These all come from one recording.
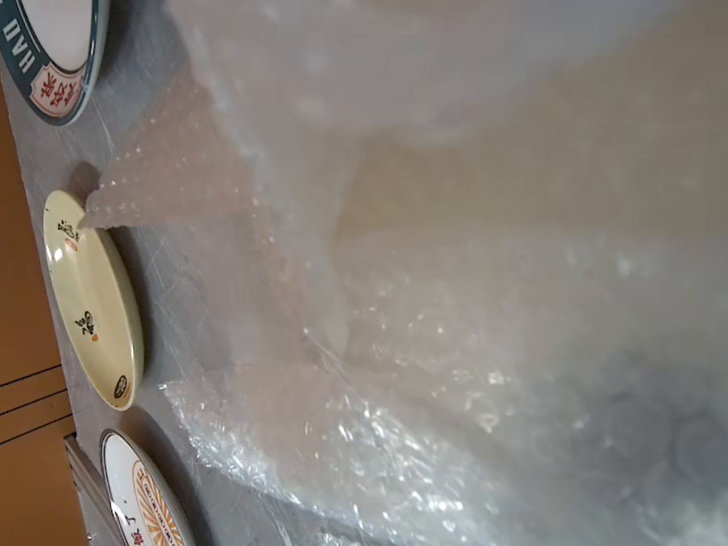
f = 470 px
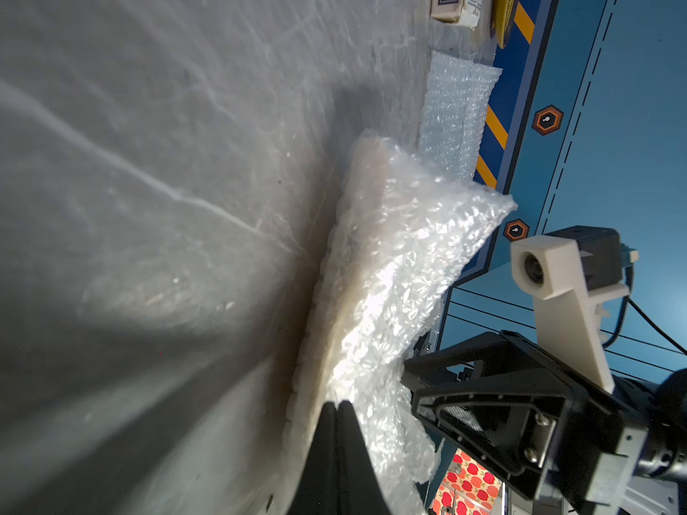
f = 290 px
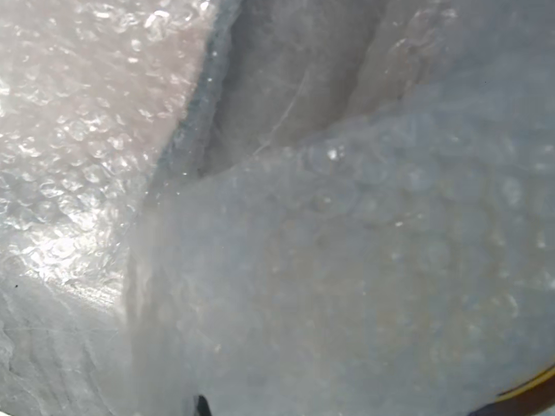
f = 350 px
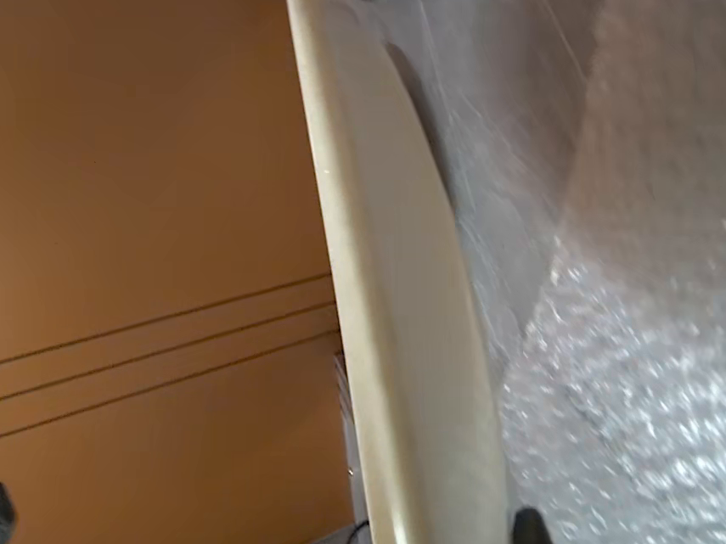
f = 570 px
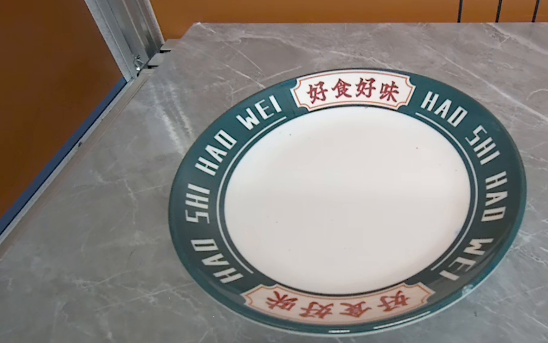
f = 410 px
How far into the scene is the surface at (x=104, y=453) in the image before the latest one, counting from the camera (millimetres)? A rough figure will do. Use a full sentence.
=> The surface at (x=104, y=453) in the image before the latest one sits 676 millimeters from the camera.
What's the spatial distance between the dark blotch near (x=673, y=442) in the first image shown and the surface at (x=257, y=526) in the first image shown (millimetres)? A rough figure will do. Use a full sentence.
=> Measured point to point, the dark blotch near (x=673, y=442) in the first image shown and the surface at (x=257, y=526) in the first image shown are 234 millimeters apart.
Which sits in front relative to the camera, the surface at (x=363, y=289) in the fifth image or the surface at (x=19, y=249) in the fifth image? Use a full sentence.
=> Of the two, the surface at (x=363, y=289) in the fifth image and the surface at (x=19, y=249) in the fifth image, the one nearest the camera is the surface at (x=363, y=289) in the fifth image.
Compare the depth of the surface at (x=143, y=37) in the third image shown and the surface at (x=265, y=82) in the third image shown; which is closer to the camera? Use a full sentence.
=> Of the surface at (x=143, y=37) in the third image shown and the surface at (x=265, y=82) in the third image shown, the camera is closer to the surface at (x=143, y=37) in the third image shown.
